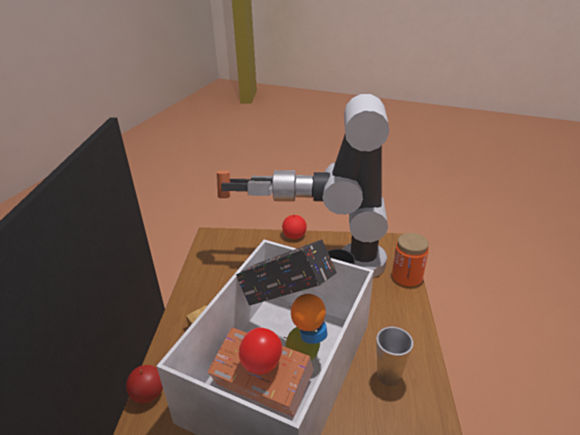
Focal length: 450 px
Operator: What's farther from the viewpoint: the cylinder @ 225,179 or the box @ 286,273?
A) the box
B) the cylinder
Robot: B)
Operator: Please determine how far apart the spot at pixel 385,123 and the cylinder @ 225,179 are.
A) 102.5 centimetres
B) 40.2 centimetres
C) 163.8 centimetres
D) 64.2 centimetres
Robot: B)
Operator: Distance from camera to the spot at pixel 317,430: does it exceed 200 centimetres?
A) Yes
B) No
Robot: B)
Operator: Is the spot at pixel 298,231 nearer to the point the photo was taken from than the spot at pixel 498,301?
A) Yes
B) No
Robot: A)
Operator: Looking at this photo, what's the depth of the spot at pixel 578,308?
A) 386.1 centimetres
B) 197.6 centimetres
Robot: B)
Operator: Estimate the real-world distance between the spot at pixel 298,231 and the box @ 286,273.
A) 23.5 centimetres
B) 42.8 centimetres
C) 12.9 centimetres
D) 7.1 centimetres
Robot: B)
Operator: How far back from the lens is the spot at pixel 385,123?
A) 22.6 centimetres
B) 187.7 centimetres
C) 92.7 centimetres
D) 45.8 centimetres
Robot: C)
